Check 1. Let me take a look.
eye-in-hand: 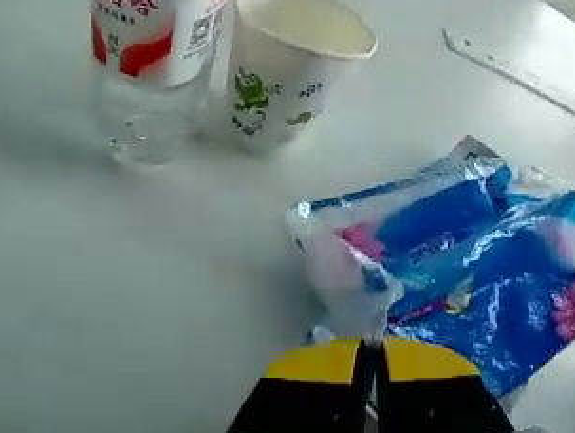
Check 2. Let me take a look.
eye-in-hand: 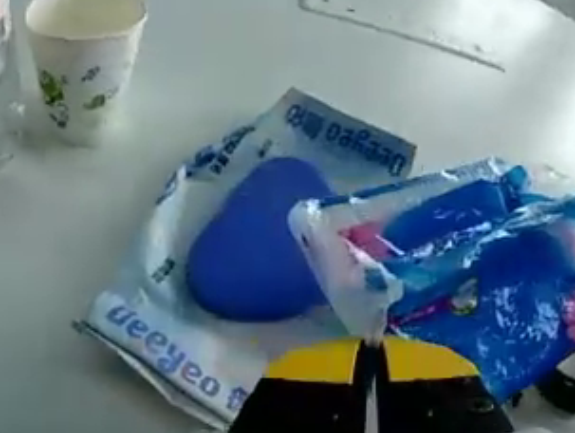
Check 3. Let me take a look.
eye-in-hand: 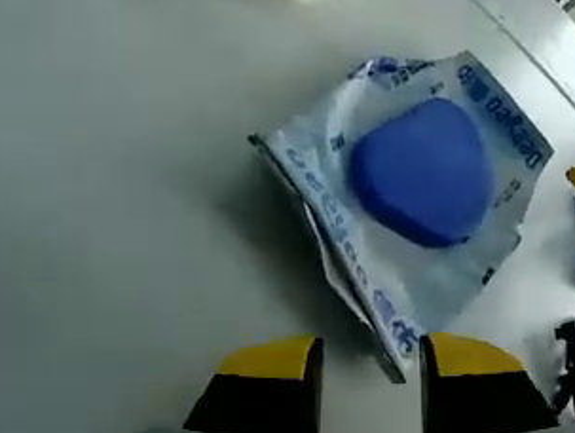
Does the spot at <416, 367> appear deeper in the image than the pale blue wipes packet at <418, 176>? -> No
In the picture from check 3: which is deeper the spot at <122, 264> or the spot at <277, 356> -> The spot at <122, 264>
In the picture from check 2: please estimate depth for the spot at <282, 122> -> 26.5 cm
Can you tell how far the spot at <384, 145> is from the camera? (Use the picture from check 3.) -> 18.0 cm
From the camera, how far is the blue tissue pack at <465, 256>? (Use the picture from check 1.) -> 13.2 cm
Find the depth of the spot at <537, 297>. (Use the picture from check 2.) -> 13.7 cm
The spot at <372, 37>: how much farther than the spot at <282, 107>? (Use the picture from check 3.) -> 5.8 cm
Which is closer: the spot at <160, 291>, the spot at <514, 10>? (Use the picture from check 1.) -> The spot at <160, 291>
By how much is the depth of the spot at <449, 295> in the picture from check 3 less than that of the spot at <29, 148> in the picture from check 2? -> 4.3 cm
